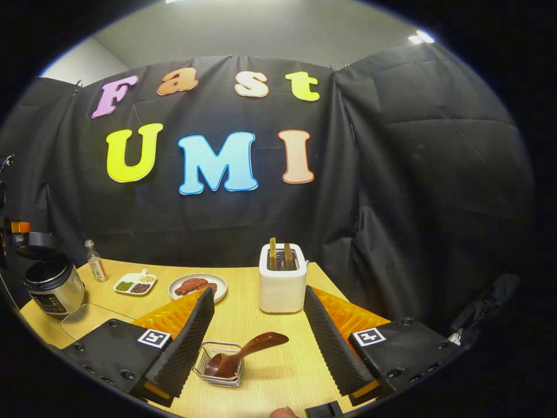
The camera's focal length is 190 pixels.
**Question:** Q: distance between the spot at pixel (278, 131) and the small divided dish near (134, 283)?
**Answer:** Around 106.3 cm, point to point.

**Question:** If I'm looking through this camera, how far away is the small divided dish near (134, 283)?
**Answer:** About 50.0 cm from the camera.

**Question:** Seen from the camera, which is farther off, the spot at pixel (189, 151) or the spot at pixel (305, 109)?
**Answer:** the spot at pixel (305, 109)

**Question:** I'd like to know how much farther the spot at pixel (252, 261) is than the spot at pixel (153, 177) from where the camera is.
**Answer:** It's 19.6 cm farther away.

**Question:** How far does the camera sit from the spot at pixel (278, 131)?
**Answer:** It's 93.1 cm away.

